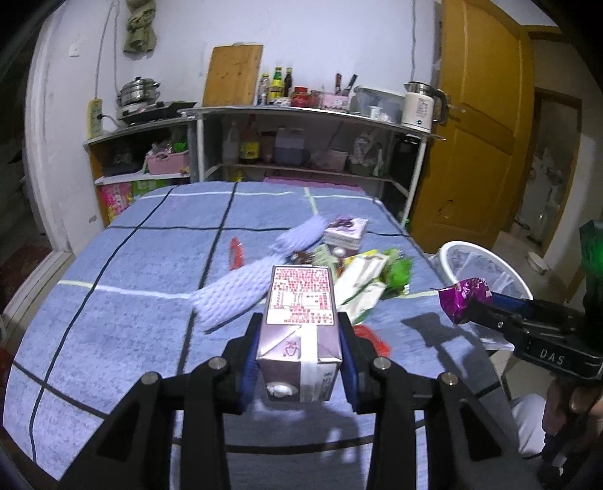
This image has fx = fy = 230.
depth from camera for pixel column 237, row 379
6.8 centimeters
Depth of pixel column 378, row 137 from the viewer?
118.7 centimeters
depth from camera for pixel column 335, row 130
123.4 centimeters
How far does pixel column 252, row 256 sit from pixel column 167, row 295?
12.4 centimeters
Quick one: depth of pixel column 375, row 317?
23.8 centimeters
